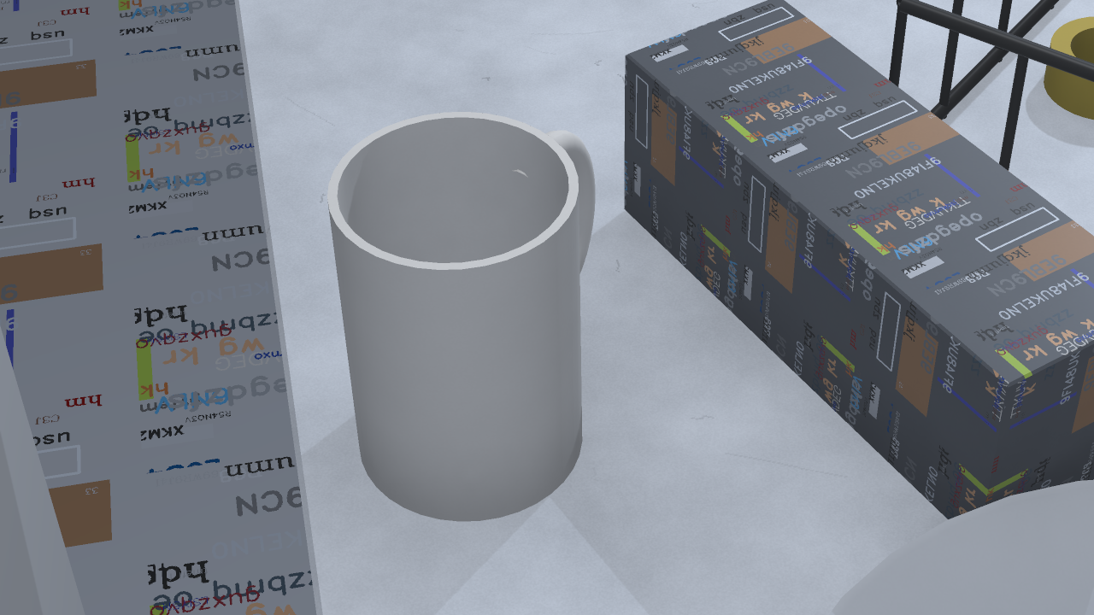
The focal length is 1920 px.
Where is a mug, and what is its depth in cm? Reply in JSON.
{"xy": [467, 330], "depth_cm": 57.0}
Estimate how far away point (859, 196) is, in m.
0.631
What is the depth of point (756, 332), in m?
0.688
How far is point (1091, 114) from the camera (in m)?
0.779
